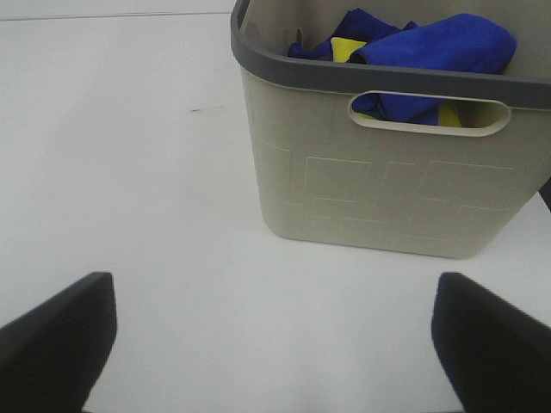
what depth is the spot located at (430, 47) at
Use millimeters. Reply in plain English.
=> It's 410 millimeters away.
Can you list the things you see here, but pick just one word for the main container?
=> Bin
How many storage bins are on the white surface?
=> One bin
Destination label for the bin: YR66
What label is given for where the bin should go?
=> YR66
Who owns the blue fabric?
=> Can't tell from the photo
